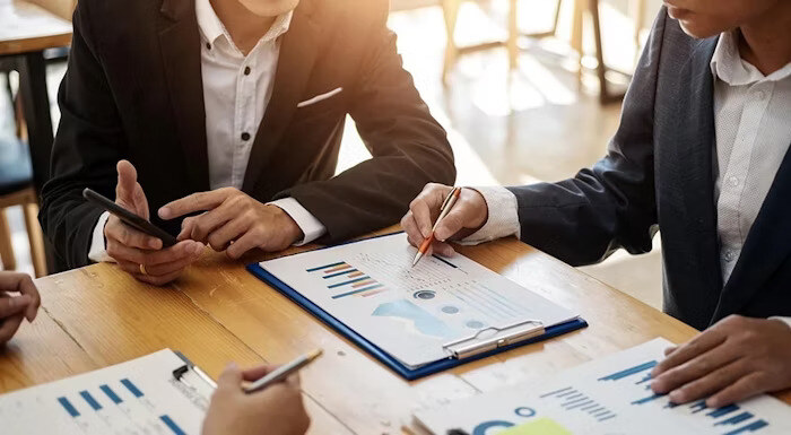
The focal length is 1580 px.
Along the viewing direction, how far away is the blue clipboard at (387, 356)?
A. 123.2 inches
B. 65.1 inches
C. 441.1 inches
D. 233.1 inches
B.
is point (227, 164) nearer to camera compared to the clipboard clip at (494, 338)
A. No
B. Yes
A.
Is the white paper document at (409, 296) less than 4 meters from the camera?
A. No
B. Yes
B.
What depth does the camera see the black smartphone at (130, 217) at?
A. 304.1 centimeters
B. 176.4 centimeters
B.
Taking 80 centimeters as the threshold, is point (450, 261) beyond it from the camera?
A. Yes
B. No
A.
